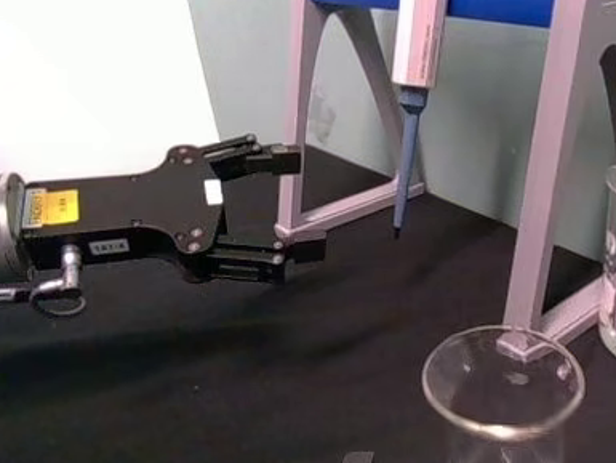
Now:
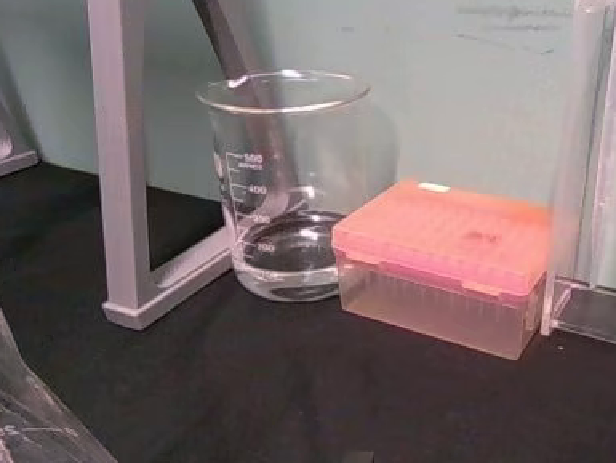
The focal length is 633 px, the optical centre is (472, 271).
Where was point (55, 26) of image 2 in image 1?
[465, 88]
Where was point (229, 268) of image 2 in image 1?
[594, 324]
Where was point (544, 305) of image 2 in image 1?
out of view
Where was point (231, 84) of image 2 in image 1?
out of view
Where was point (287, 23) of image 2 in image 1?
out of view
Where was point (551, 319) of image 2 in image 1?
out of view
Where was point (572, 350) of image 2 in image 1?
out of view
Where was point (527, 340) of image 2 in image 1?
out of view
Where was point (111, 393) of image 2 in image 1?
hidden
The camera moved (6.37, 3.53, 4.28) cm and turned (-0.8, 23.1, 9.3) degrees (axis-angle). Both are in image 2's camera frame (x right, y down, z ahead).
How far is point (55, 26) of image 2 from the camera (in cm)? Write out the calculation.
Same point in image 1: (465, 88)
Lens distortion: too large to triangulate
Depth ≈ 49.0 cm
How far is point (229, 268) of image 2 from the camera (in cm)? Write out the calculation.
Same point in image 1: (594, 324)
Lens distortion: small
With the camera's turn undone = (594, 324) rotated by (0.8, -23.1, -9.3) degrees = (343, 316)
Parallax in x = 343 - 229 = 114 px
Pixels from centre = 343 - 472 = -129 px
Depth = (focal length × move right - pixels from centre × move ahead) / parallax = (633 × 6.37 - (-129) × 4.28) / 114 = (4032.21 - (-552.12)) / 114 = 4584.33 / 114 = 40.2 cm
